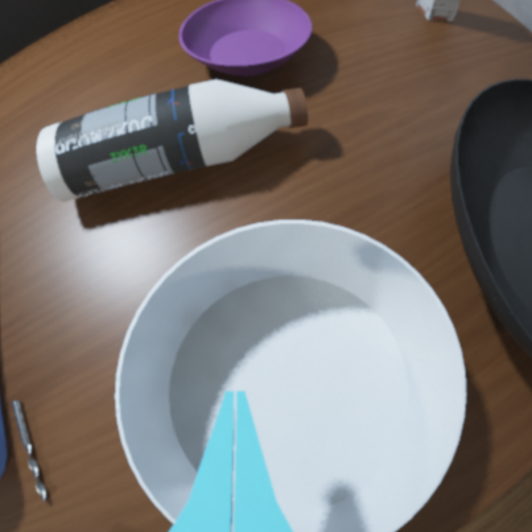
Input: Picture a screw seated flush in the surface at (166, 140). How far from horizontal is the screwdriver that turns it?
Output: about 38°
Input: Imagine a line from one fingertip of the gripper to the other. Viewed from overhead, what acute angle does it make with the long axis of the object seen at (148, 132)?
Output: about 10°
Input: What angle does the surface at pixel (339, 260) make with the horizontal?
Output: about 82°
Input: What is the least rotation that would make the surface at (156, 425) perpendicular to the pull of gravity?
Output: about 81°
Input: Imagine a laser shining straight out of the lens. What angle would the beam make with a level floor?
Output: about 70°
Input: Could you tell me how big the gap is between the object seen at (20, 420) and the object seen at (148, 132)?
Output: about 0.157 meters
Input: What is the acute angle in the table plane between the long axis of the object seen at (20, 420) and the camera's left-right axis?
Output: about 68°
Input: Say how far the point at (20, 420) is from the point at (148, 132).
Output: about 0.228 meters
